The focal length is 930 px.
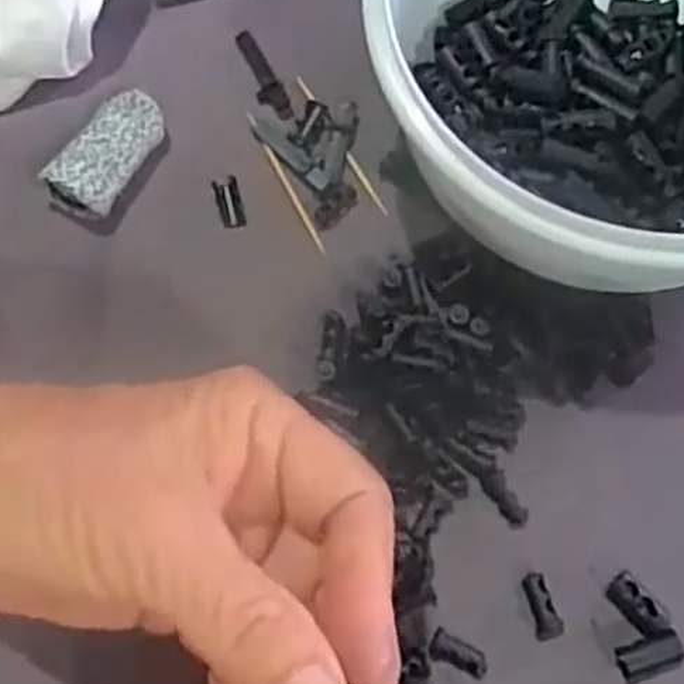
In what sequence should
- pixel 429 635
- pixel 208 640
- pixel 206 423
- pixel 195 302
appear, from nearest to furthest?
pixel 208 640, pixel 206 423, pixel 429 635, pixel 195 302

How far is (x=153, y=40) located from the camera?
342 millimetres

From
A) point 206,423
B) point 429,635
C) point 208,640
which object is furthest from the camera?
point 429,635

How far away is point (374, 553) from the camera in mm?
222

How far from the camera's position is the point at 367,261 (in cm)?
31.4

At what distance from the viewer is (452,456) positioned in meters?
0.298

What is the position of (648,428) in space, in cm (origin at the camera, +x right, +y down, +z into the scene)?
(9.8, 2.7, 30.0)

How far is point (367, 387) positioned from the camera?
297 mm

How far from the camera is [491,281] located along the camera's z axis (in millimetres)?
308

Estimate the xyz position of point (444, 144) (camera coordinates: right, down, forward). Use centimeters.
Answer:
(2.8, -5.4, 24.8)

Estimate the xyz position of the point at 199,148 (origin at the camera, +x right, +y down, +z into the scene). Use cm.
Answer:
(-5.1, -7.0, 33.2)

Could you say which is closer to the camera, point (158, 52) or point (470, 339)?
point (470, 339)

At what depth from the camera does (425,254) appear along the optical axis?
31.5cm

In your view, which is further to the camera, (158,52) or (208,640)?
(158,52)

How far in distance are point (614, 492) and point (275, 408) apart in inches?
4.87

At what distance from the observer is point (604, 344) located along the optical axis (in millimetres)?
302

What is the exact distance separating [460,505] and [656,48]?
16.8cm

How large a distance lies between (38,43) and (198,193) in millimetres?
74

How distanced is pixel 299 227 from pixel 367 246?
0.96 inches

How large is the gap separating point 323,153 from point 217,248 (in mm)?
50

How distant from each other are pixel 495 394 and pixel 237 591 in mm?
119

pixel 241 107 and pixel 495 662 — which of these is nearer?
pixel 495 662

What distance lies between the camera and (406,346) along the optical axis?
29.7 centimetres
